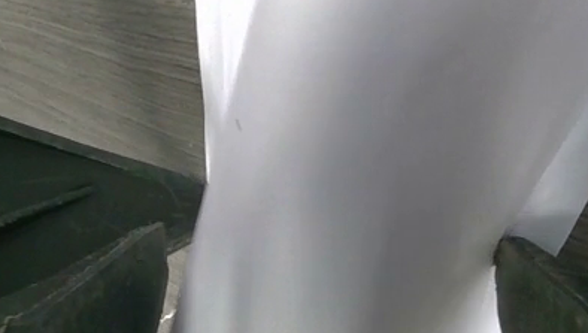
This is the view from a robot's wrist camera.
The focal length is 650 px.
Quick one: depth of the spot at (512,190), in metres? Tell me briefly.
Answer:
The spot at (512,190) sits about 0.127 m away.
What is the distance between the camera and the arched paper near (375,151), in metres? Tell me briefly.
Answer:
Roughly 0.118 m.
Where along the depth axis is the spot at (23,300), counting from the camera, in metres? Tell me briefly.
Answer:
The spot at (23,300) sits about 0.099 m away.
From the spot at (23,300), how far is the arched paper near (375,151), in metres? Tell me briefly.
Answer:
0.063 m
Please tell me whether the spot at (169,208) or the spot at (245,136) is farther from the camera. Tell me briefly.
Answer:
The spot at (169,208) is more distant.
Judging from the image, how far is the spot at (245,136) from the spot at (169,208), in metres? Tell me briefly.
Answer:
That's roughly 0.072 m.
